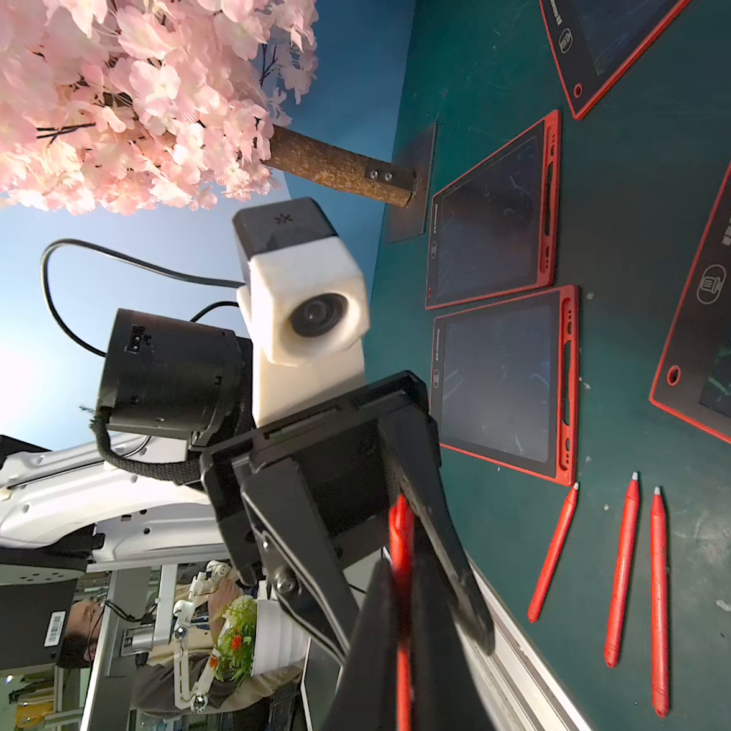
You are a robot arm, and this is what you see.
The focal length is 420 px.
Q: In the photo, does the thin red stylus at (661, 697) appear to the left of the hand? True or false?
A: false
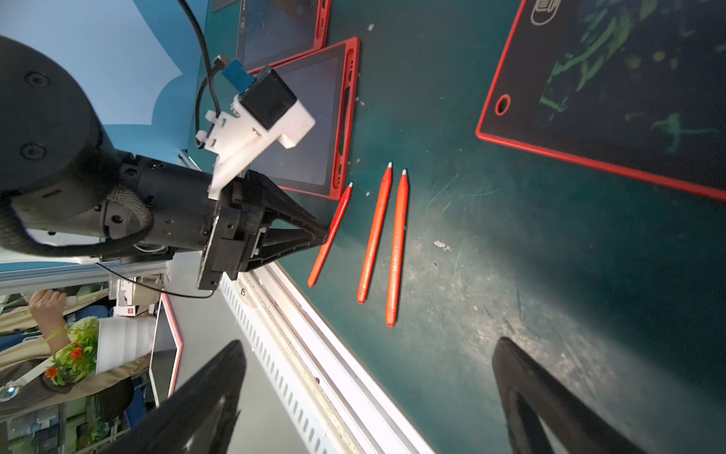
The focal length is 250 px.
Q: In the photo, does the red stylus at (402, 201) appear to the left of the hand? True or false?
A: false
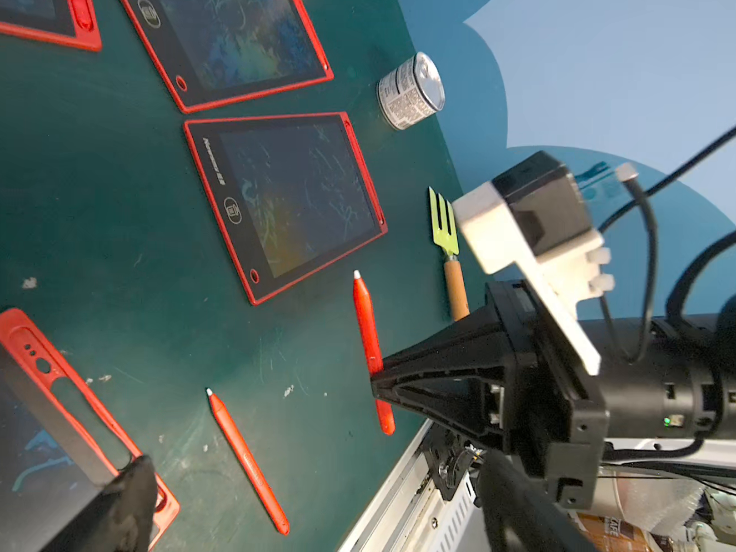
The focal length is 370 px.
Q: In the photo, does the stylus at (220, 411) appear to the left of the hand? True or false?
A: true
